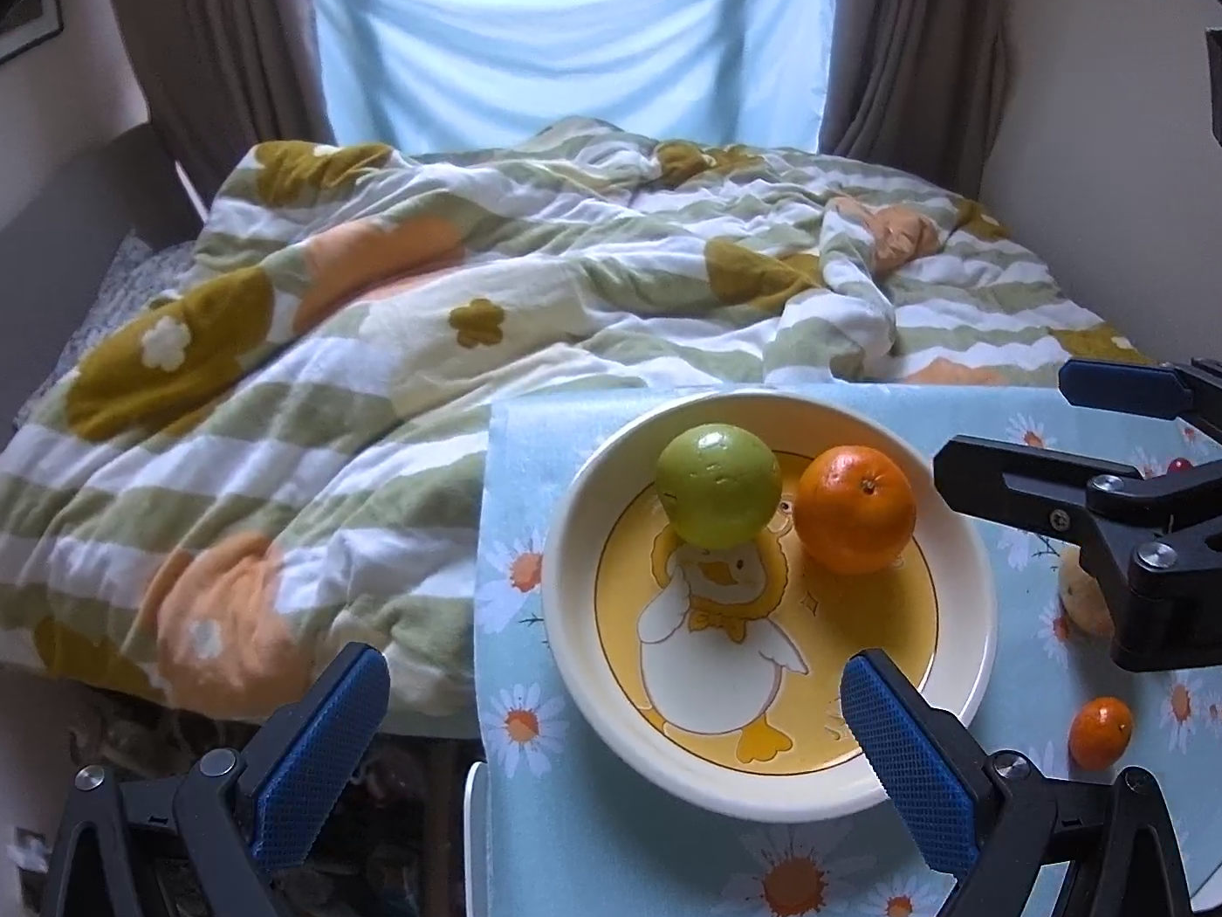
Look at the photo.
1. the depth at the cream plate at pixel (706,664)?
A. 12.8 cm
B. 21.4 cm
B
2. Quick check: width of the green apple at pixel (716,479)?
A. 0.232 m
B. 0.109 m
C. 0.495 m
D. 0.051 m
D
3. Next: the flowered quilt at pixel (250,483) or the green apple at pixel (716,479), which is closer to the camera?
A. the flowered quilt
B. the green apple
B
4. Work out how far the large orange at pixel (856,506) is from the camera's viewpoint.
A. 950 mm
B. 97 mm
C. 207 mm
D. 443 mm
C
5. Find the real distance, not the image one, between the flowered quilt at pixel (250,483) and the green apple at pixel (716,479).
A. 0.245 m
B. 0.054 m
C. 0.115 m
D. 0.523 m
D
